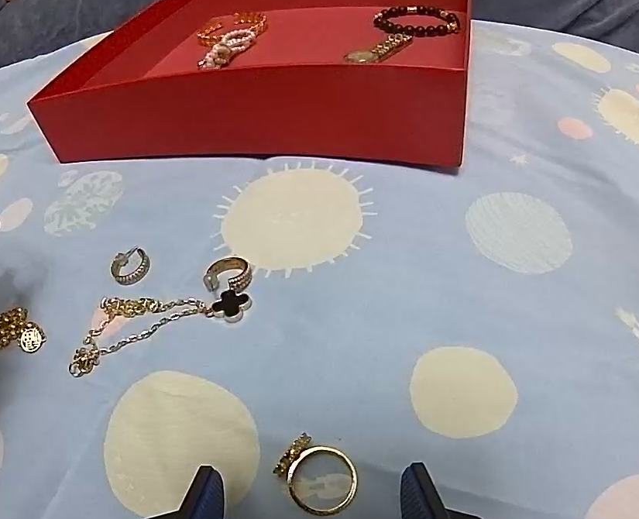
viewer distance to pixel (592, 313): 15.6 centimeters
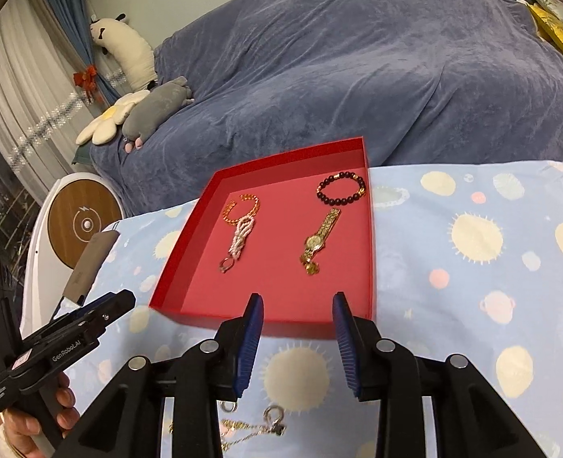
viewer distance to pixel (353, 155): 31.9 centimeters
